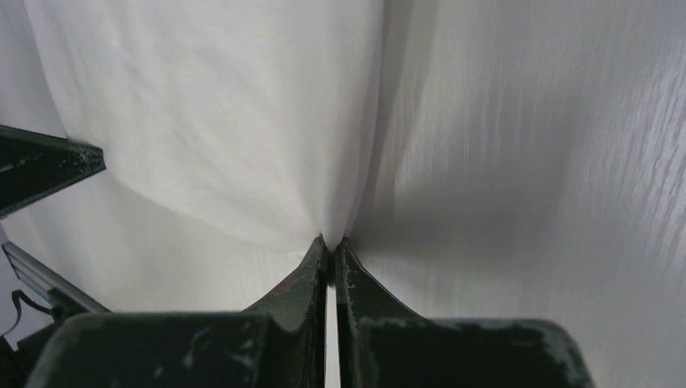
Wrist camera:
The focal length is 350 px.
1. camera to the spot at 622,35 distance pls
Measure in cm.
About 8 centimeters
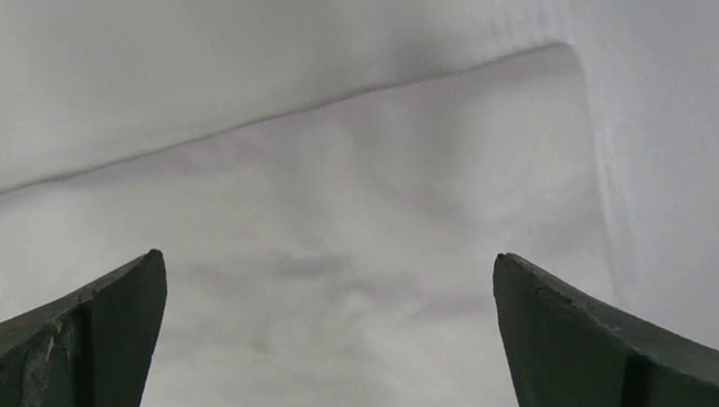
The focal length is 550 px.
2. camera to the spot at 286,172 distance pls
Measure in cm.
About 23 centimeters
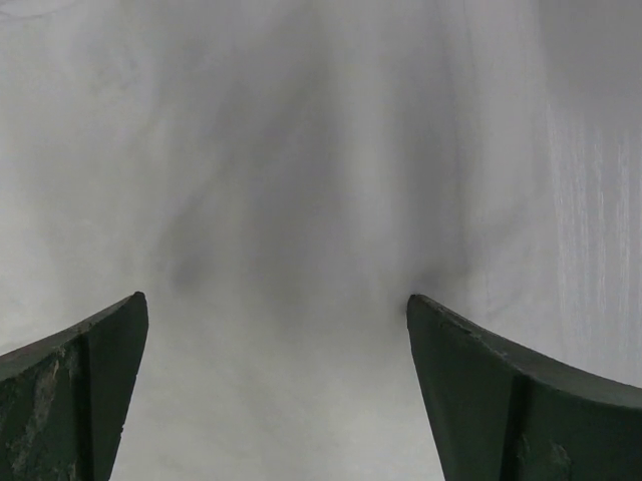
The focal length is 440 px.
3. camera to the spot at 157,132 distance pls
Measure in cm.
About 14 centimeters
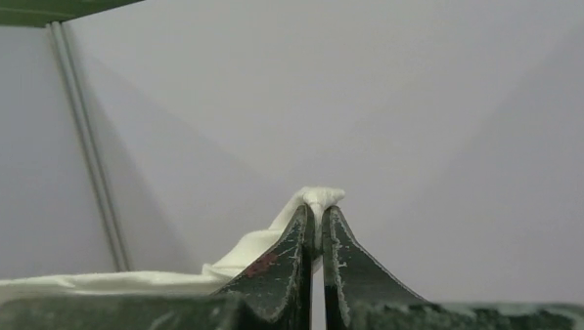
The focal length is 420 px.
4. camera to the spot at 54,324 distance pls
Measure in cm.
About 4 centimeters
